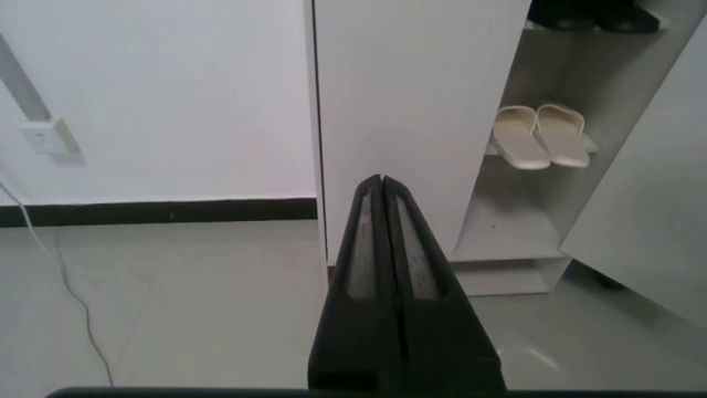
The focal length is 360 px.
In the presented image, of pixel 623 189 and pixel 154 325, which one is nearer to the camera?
pixel 623 189

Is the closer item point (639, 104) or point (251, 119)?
point (639, 104)

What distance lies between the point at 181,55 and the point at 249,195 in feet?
1.194

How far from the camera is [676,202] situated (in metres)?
0.584

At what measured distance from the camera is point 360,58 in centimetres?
44.3

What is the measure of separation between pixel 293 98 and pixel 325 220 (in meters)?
0.312

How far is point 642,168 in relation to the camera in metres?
0.590

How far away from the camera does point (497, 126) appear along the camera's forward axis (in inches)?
26.68

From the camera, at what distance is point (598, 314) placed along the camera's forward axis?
84.1 centimetres

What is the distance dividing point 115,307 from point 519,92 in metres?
1.017

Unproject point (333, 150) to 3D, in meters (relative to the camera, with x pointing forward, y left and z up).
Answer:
(0.527, 0.029, 0.076)

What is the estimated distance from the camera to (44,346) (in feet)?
2.465

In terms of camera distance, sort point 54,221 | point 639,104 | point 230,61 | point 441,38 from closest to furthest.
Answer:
1. point 441,38
2. point 639,104
3. point 230,61
4. point 54,221

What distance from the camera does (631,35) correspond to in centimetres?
58.2

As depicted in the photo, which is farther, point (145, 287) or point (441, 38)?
point (145, 287)

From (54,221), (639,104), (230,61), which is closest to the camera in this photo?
(639,104)

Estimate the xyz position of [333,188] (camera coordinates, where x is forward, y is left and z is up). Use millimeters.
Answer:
(575, 31, 23)

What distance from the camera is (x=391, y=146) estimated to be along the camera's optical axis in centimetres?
53.8

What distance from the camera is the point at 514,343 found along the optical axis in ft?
2.567

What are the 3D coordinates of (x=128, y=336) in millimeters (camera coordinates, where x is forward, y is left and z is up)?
(768, 477, -283)

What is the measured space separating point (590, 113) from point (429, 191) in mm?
355

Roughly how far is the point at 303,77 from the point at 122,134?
0.438 m

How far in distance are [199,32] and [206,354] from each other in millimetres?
637
